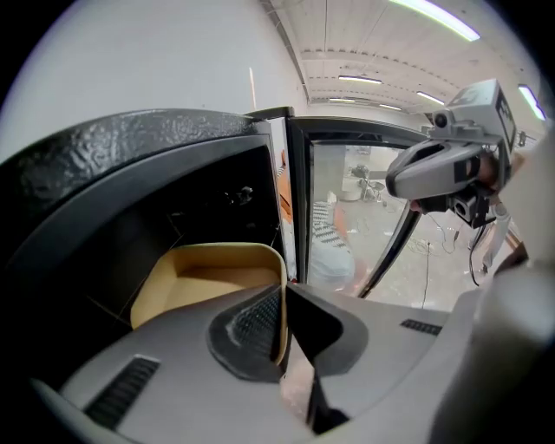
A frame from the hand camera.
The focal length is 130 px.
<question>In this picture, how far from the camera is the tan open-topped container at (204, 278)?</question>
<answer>Looking through the camera, the tan open-topped container at (204, 278) is about 14.9 centimeters away.</answer>
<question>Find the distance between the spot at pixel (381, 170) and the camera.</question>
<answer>The spot at pixel (381, 170) appears at a camera distance of 22.8 centimeters.</answer>
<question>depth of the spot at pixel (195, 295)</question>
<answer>From where the picture was taken, the spot at pixel (195, 295) is about 14.0 centimeters away.</answer>
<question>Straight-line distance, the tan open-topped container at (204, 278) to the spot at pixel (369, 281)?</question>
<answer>Measured point to point, the tan open-topped container at (204, 278) and the spot at pixel (369, 281) are 64.4 centimeters apart.</answer>
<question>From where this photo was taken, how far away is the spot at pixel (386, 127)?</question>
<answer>The range from the camera to the spot at pixel (386, 127) is 15.1 centimeters.</answer>
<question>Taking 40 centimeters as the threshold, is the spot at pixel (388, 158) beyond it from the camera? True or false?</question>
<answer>False</answer>
